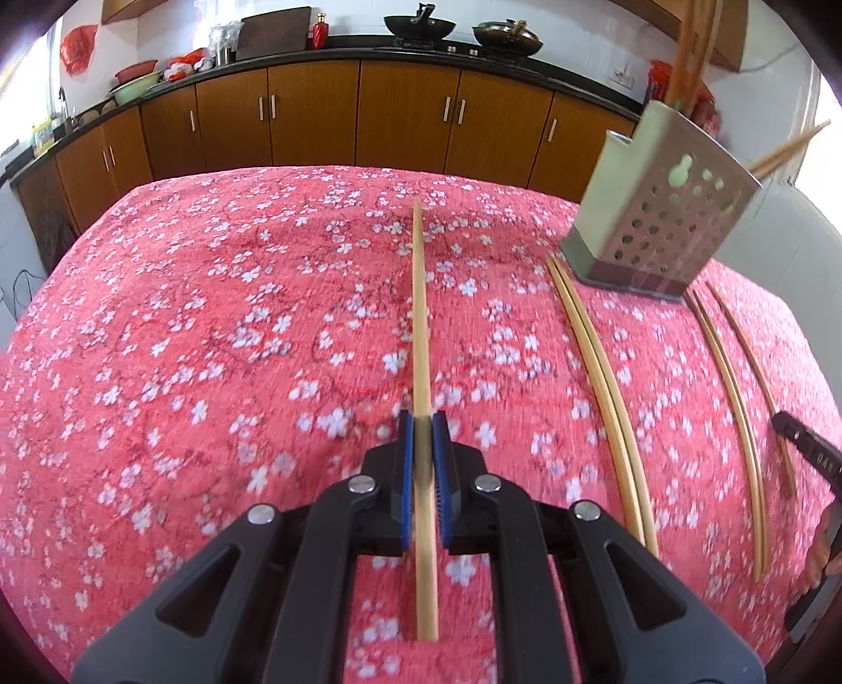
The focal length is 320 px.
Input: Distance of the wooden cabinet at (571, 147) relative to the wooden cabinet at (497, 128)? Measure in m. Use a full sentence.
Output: As the crow flies, the wooden cabinet at (497, 128) to the wooden cabinet at (571, 147) is 0.344 meters.
